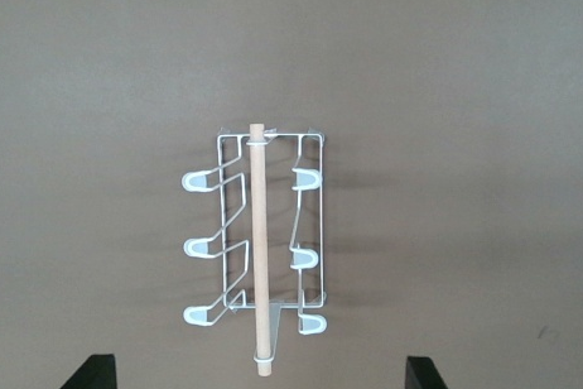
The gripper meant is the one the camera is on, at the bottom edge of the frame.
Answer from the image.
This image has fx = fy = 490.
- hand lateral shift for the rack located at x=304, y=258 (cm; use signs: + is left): -2.3
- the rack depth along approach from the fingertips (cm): 31.9
